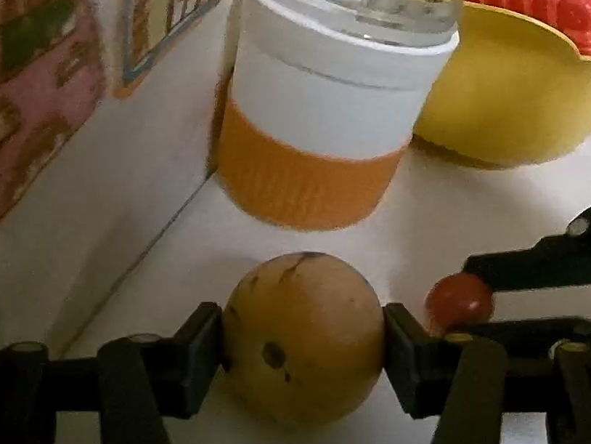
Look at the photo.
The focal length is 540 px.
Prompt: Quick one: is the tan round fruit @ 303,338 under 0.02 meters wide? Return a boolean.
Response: false

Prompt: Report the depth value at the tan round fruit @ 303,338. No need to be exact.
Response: 13 centimeters

